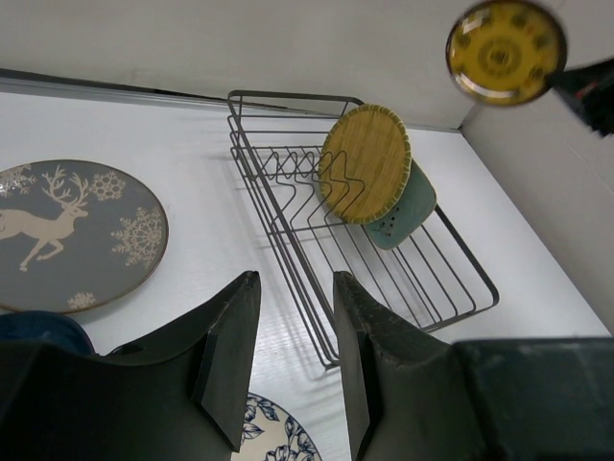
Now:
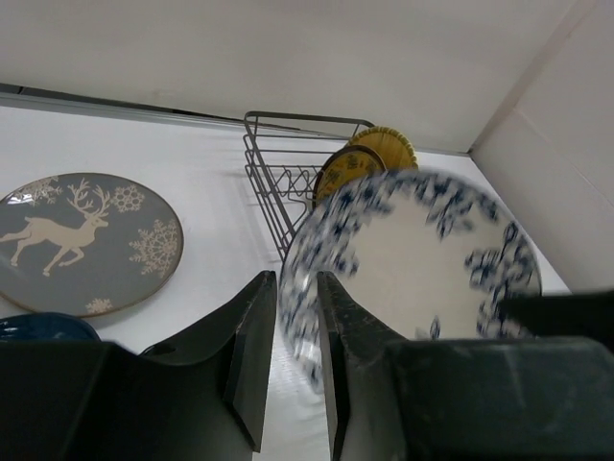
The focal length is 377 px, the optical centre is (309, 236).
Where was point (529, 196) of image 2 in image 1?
[520, 172]
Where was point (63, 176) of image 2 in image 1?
[36, 163]
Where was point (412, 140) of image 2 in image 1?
[402, 118]
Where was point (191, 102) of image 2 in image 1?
[171, 81]
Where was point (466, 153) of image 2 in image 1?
[457, 129]
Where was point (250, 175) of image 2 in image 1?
[236, 158]
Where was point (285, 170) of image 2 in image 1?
[272, 152]
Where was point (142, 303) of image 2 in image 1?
[128, 296]
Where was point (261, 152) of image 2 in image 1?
[246, 133]
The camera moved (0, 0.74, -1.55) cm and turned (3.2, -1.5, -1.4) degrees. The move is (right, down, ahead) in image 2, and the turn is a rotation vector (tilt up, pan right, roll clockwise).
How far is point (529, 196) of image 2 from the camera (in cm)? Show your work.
Same point in image 1: (520, 172)
Lens distortion: small
Corrected for the turn = (520, 172) rotated by (-3.2, 1.5, 1.4) degrees = (533, 198)
Parallax in x = 533 - 529 = 4 px, too small to triangulate
Depth by eye ≈ 89.0 cm
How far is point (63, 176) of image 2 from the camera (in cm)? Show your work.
Same point in image 1: (36, 163)
Lens distortion: small
Corrected for the turn = (36, 163) rotated by (-3.2, 1.5, 1.4) degrees = (55, 179)
Parallax in x = 55 - 63 = -8 px, too small to triangulate
Depth by eye ≈ 48.0 cm
